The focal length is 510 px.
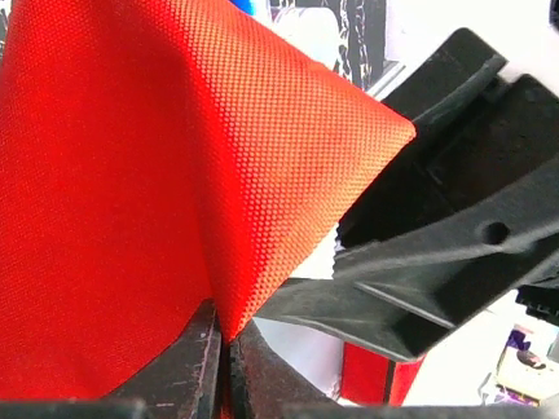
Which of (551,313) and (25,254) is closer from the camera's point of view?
(25,254)

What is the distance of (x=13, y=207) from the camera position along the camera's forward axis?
15.6 centimetres

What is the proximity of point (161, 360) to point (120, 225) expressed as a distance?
67 mm

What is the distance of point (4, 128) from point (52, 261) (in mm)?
44

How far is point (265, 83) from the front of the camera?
120mm

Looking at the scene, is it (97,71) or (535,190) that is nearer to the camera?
(97,71)

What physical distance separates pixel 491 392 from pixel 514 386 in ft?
0.52

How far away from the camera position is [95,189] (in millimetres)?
151

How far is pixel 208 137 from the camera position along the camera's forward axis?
0.388 ft

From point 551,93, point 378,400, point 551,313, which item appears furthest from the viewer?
point 378,400

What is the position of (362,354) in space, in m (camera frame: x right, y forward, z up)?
(0.140, 0.861, -0.247)

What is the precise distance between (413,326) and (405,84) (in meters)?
0.09

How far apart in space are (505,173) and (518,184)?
2.3 centimetres

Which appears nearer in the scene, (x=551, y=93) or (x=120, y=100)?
(x=120, y=100)

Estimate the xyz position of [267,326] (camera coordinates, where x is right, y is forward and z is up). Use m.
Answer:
(-0.015, 0.601, -0.140)

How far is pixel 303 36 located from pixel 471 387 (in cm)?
264.6

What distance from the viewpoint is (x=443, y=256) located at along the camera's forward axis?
0.543 feet

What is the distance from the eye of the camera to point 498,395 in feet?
8.95

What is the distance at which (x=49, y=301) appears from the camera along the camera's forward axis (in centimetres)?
16.2

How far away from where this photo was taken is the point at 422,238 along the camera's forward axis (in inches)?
6.59

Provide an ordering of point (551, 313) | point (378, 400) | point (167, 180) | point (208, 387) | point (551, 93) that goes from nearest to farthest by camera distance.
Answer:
point (208, 387) → point (167, 180) → point (551, 93) → point (551, 313) → point (378, 400)

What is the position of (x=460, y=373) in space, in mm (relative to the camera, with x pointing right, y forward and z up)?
(935, 2672, -854)

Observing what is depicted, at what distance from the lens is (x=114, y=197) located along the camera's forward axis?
150 mm
